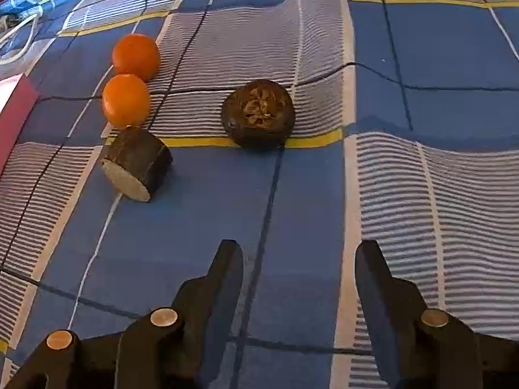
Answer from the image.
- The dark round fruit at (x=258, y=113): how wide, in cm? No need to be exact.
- 4 cm
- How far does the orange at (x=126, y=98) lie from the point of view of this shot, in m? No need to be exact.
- 0.21 m
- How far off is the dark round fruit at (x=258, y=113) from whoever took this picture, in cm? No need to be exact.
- 19 cm
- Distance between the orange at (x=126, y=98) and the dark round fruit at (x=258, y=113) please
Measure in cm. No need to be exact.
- 9 cm
